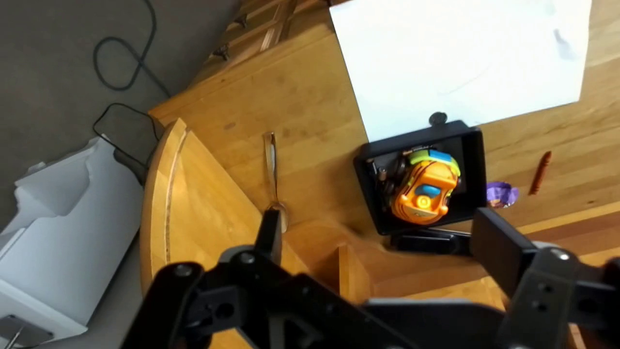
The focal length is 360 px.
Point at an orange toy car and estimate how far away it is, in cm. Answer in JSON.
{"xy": [431, 180], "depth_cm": 47.6}
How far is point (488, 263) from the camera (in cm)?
14.6
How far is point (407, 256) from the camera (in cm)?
66.1
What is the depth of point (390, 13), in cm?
41.7
